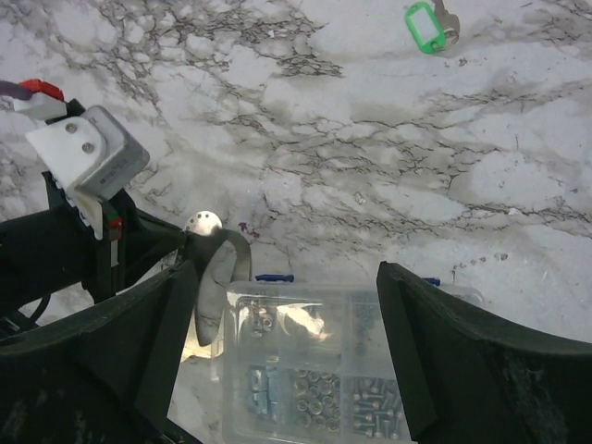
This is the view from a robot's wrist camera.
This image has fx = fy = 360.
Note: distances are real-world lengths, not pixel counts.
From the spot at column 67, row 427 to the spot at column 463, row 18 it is 0.38 m.
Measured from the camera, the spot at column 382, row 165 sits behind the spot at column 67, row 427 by 0.25 m.
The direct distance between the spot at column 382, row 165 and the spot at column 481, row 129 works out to 0.08 m.
